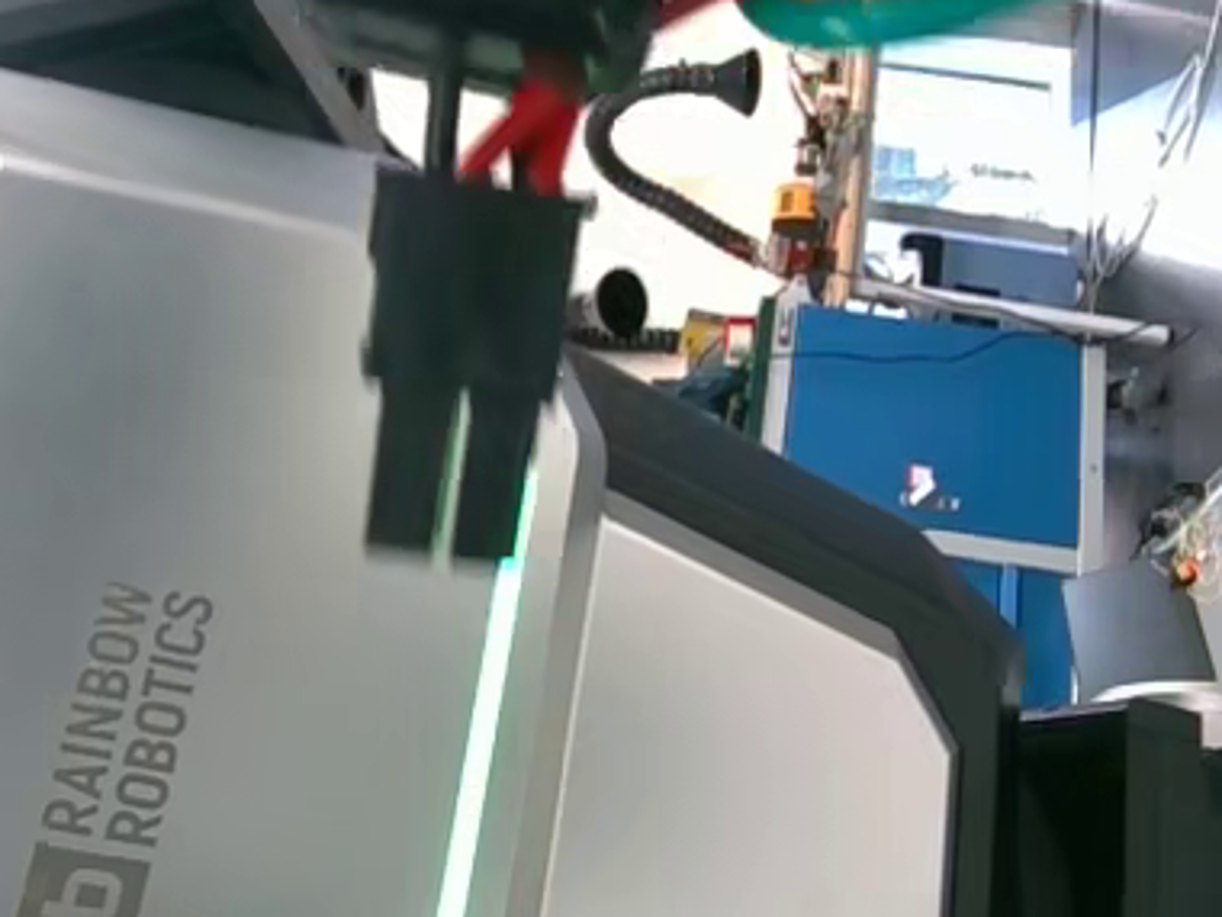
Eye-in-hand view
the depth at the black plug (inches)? 3.2
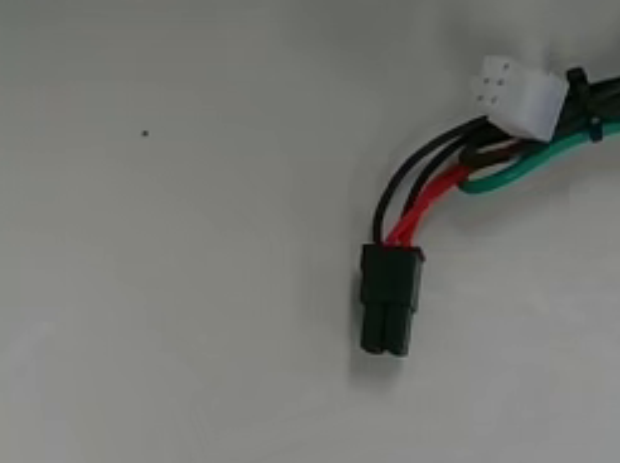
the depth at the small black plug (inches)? 9.4
